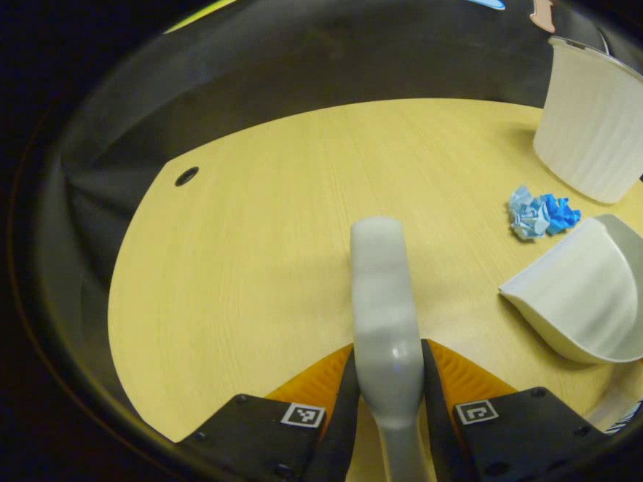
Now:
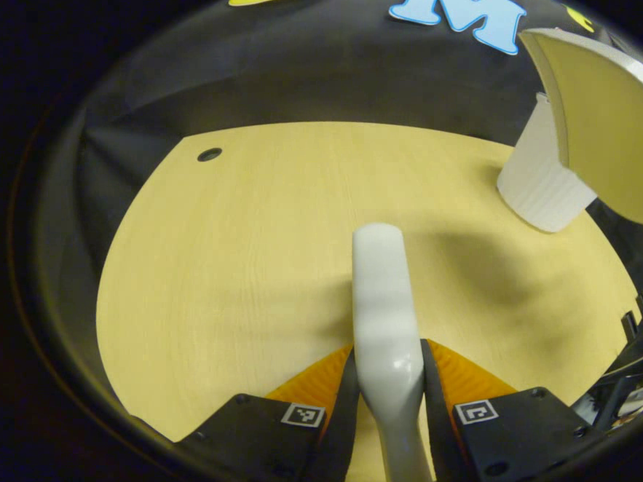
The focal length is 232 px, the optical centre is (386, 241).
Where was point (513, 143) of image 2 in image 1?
[540, 104]
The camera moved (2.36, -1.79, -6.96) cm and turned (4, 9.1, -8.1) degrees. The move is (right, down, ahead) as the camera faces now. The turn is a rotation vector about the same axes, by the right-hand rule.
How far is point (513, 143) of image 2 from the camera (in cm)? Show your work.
Same point in image 1: (540, 104)
Lens distortion: too large to triangulate
Estimated depth ≈ 60.6 cm
